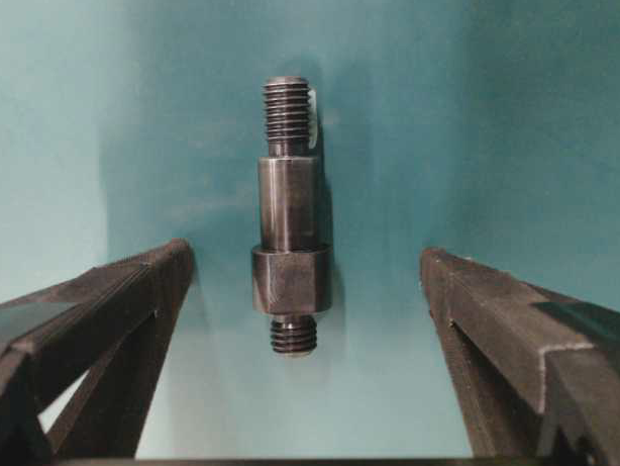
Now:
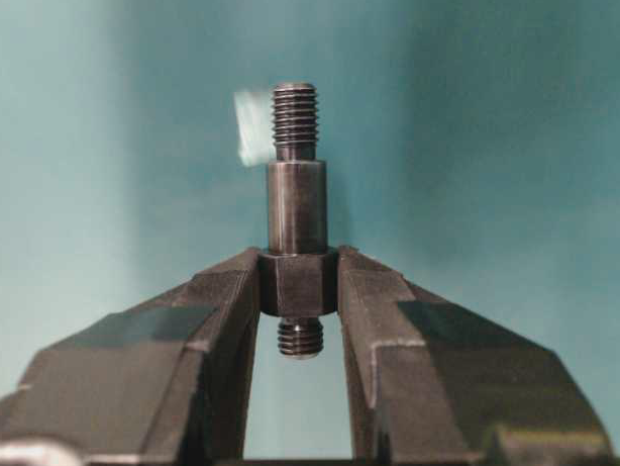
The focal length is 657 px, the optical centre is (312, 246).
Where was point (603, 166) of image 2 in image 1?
out of view
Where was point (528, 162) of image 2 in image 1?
[586, 150]
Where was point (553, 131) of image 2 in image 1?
[617, 116]
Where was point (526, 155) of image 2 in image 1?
[584, 142]
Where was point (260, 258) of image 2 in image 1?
moved
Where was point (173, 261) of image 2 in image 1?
hidden
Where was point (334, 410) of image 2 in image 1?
[356, 425]
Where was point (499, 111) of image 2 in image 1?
[556, 91]
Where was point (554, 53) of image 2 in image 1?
out of view
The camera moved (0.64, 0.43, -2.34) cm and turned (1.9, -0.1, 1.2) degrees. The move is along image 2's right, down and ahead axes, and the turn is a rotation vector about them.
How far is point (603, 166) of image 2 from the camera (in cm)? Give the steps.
In image 1: out of view, so can't triangulate
Depth ≈ 19.0 cm
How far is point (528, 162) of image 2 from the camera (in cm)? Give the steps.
In image 1: (586, 150)
Lens distortion: small
Without the rotation = (586, 150) rotated by (-1.9, 0.1, -1.2) degrees = (584, 166)
Disparity in x = 584 - 528 = 56 px
Pixels from centre = 584 - 312 = 272 px
Depth = (focal length · move right - pixels from centre · move ahead) / disparity = (657 · 0.64 - 272 · (-2.34)) / 56 = (420.48 - (-636.48)) / 56 = 1056.96 / 56 = 18.9 cm
